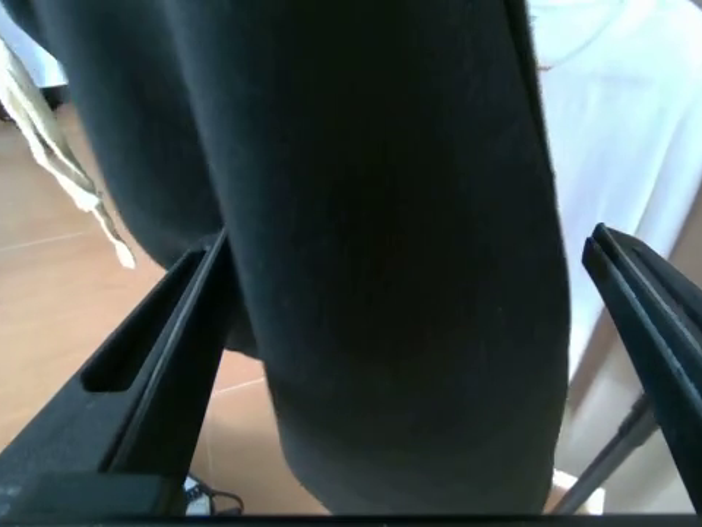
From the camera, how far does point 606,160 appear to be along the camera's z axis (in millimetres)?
576

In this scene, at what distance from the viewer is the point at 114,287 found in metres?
1.533

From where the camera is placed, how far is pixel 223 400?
1.270 meters

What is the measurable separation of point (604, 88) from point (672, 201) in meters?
0.180

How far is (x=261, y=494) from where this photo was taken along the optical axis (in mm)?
1121

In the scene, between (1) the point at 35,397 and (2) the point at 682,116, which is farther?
(1) the point at 35,397

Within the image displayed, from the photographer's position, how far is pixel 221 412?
124.9 cm

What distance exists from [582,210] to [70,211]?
177.1cm

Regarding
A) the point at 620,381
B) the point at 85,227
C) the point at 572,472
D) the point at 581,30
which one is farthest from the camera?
the point at 85,227

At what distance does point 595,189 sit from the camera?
605 mm

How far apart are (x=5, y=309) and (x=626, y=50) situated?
168.9cm

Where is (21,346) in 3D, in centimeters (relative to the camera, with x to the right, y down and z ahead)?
(-92.5, 23.3, 137.4)

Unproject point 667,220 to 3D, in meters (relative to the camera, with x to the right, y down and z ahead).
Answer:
(0.419, -0.057, 0.591)

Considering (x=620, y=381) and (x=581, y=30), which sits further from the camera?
(x=620, y=381)

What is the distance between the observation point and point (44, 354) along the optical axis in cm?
135.3

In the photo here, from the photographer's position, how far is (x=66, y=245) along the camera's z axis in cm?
166.1

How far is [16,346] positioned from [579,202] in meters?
1.492

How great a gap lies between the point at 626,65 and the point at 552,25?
0.099m

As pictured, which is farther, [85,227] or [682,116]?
[85,227]

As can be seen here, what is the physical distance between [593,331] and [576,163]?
0.349 metres

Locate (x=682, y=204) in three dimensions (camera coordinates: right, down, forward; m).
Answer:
(0.427, -0.077, 0.574)

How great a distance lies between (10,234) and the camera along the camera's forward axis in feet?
5.570

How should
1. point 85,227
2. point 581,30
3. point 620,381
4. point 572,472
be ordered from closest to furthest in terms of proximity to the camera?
point 581,30
point 620,381
point 572,472
point 85,227
